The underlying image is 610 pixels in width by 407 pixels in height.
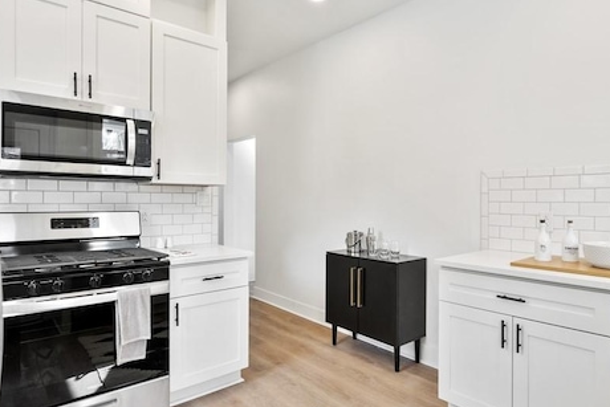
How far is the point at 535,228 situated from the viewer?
2483mm

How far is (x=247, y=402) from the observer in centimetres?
261

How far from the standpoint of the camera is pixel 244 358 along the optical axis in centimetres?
283

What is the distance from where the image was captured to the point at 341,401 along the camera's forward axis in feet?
8.50

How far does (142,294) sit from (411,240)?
1.98 m

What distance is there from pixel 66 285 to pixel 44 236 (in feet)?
1.86

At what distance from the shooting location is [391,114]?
11.4 ft

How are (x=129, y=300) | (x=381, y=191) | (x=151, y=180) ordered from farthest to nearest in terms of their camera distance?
(x=381, y=191) → (x=151, y=180) → (x=129, y=300)

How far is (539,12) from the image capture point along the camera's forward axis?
251 cm

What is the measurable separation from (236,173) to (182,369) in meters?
3.73

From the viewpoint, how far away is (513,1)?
2.64 m

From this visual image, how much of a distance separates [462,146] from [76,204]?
8.35 ft

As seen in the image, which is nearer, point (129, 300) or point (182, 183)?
point (129, 300)

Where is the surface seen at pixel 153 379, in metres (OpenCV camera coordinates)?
(-0.84, 0.99, 2.41)

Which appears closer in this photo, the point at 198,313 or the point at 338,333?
the point at 198,313

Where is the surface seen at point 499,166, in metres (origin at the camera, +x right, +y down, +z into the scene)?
(1.29, -0.25, 2.70)

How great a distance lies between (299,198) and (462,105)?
207cm

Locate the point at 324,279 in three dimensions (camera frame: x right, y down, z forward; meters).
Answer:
(0.20, 0.75, 4.17)

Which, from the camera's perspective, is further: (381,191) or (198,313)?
(381,191)

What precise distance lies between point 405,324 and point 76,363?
2.00 m

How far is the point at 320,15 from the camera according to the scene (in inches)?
145

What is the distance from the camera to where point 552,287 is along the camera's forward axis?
1.87 meters

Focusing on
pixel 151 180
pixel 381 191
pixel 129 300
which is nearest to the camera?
pixel 129 300
